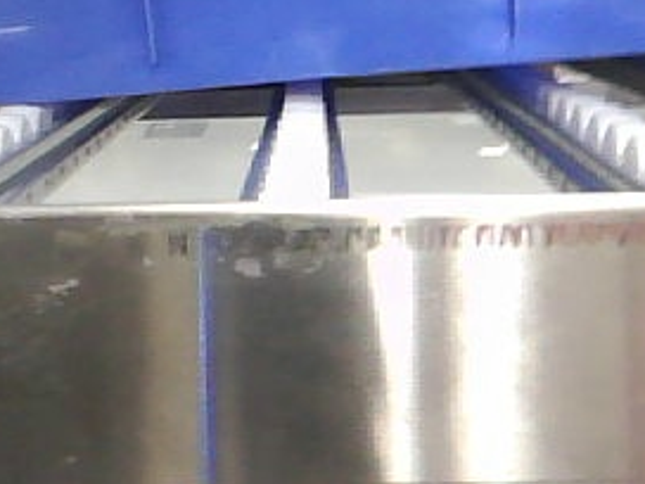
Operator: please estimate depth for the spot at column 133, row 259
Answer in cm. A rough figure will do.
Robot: It's about 24 cm away.
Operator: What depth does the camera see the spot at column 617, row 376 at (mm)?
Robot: I'd say 252 mm.
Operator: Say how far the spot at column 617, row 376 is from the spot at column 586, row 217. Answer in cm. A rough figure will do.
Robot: About 4 cm, straight-line.
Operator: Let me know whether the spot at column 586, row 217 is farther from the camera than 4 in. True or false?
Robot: True.
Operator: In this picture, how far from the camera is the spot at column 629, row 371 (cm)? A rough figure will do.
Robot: Depth: 25 cm.
